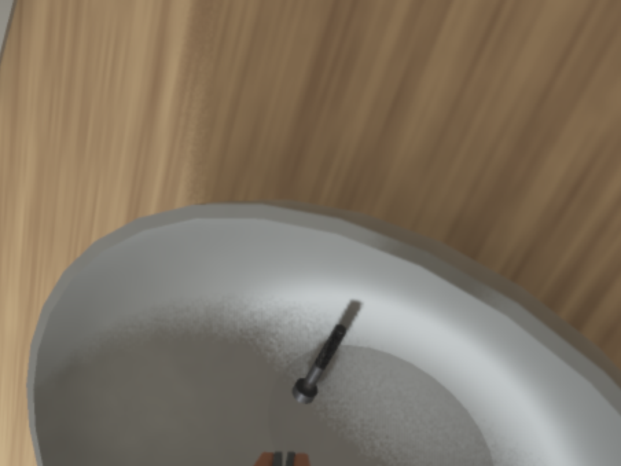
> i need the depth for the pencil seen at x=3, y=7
About 195 mm.
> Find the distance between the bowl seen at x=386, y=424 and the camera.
About 174 mm.
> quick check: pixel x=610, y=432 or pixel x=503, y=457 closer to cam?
Pixel x=610, y=432.
